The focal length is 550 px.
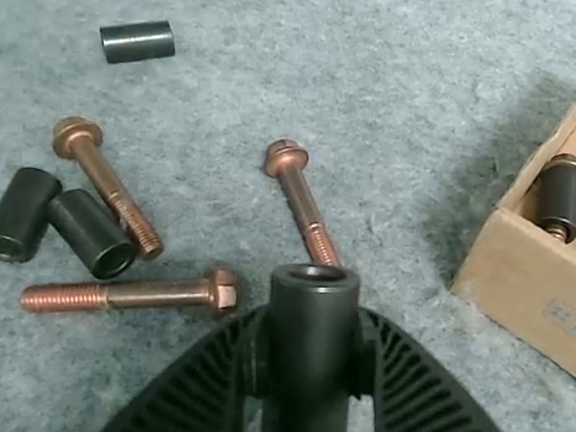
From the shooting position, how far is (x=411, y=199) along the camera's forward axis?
0.247m

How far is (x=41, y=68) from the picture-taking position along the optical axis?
0.285 metres

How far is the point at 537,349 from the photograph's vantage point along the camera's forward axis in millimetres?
202

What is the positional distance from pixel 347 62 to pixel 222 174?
0.110 meters

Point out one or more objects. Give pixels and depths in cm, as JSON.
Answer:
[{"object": "cardboard box", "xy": [574, 277], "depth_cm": 16.8}, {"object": "grey tabletop", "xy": [339, 30], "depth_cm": 32.9}, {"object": "black sleeve", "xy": [312, 351], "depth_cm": 11.6}]

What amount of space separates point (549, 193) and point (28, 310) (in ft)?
0.686

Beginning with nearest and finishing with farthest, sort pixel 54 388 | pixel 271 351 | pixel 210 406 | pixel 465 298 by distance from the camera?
pixel 210 406
pixel 271 351
pixel 54 388
pixel 465 298

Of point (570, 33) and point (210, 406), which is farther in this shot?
point (570, 33)

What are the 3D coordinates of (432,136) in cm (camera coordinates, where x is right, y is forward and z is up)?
(7.3, 27.6, 4.0)

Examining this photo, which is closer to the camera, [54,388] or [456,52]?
[54,388]

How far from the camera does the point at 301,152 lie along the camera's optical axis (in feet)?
0.797

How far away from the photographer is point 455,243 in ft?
0.764

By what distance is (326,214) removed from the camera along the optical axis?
0.782ft

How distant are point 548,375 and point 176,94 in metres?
0.208

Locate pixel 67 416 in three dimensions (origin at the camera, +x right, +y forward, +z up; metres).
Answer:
(-0.068, 0.181, -0.062)

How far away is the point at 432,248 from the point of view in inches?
9.06

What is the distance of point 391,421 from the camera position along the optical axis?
0.300 ft

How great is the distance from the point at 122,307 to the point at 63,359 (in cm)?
2.4
